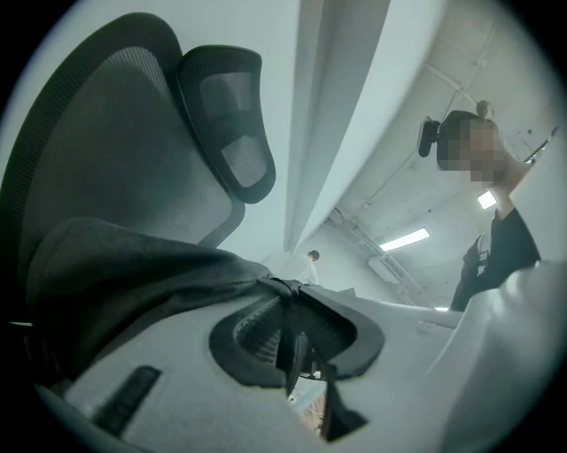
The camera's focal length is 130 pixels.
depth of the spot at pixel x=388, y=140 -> 59.2 in
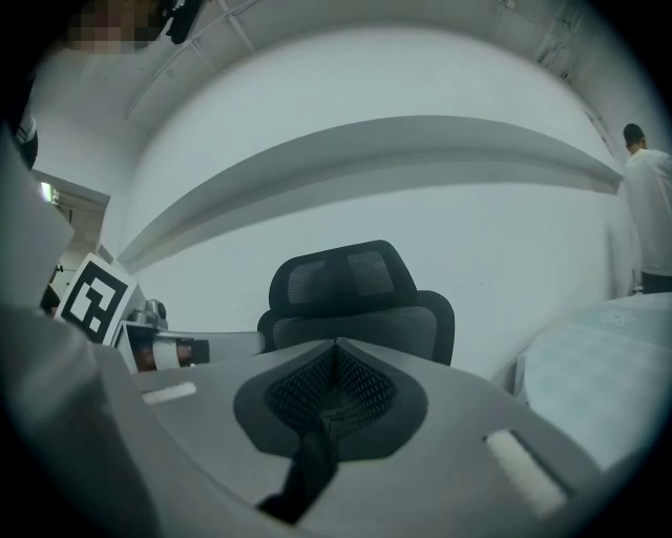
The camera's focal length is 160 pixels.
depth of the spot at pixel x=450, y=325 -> 12.2 in
